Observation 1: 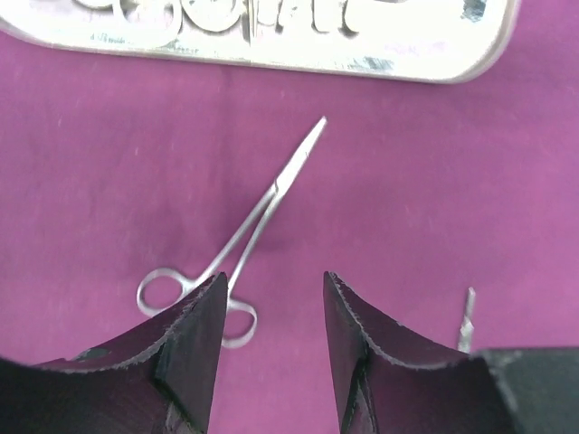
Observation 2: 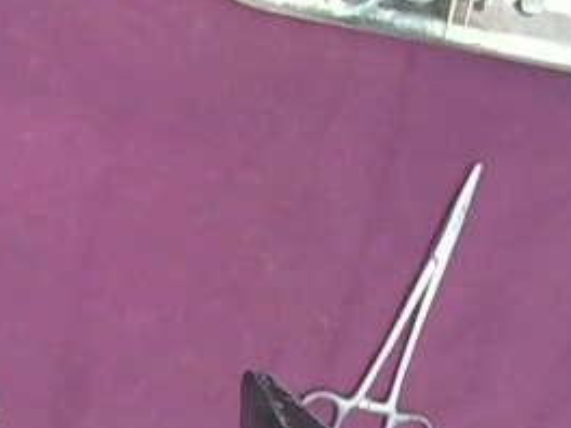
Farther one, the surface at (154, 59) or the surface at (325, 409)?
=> The surface at (325, 409)
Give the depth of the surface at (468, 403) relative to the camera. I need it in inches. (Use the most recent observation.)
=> About 15.4 inches
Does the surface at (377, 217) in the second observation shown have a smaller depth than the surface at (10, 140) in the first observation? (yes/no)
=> No
